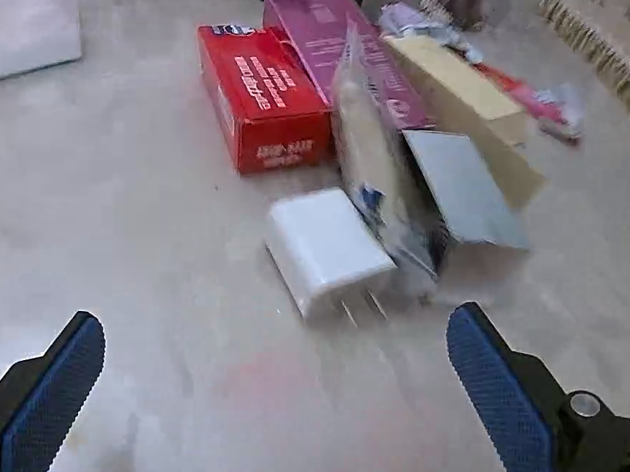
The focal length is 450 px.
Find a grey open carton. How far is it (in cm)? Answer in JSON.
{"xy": [462, 191], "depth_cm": 17.7}
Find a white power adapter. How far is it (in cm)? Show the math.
Position in the image: (328, 252)
Endpoints: (277, 271), (365, 226)
Span in pixels = √((365 - 277)² + (271 - 226)²) = 99 px
Physical span ≈ 3.9 cm
Distance from the camera = focal length · physical span / span in pixels = 450 · 3.9 / 99 = 17.7 cm
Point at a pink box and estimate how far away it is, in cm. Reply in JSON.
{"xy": [331, 40], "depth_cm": 24.7}
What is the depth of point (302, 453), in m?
0.134
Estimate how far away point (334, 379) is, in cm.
15.6
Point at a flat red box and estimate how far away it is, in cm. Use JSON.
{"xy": [264, 101], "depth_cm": 21.0}
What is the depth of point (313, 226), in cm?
17.1
